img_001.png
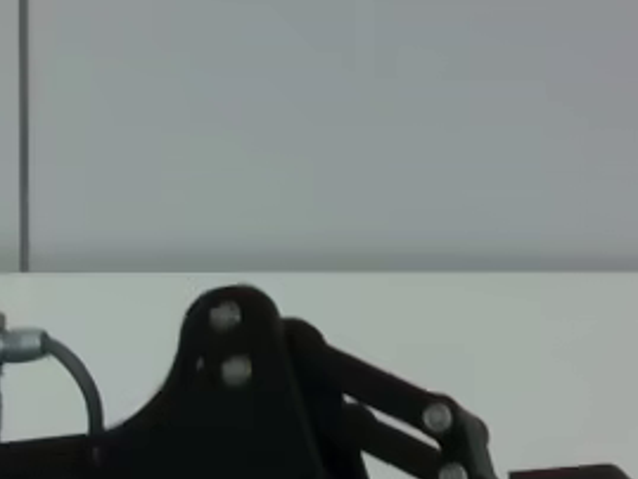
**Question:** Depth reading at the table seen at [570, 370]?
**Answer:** 67.6 centimeters

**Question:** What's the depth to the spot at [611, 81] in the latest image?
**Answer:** 73.9 centimeters

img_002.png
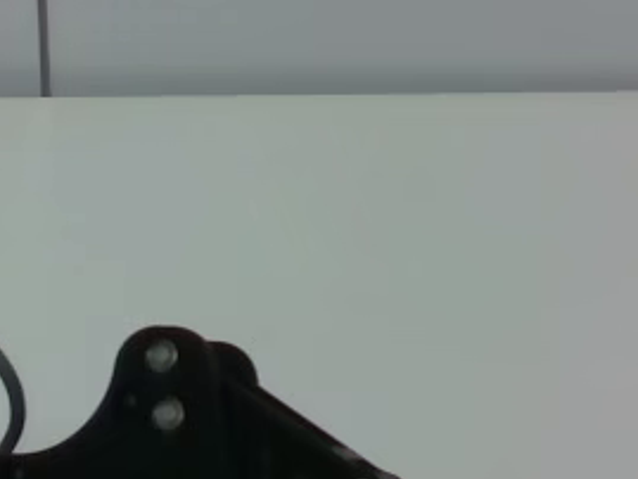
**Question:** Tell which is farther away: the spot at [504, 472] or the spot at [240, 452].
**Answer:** the spot at [504, 472]

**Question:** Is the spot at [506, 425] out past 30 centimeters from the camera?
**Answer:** yes

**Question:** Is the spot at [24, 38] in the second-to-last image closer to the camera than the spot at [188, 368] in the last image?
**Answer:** no

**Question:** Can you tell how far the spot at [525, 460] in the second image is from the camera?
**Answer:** 51.5 centimeters

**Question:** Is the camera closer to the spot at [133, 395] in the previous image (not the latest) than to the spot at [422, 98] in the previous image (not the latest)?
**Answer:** yes

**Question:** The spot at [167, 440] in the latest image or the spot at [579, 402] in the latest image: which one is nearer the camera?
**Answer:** the spot at [167, 440] in the latest image

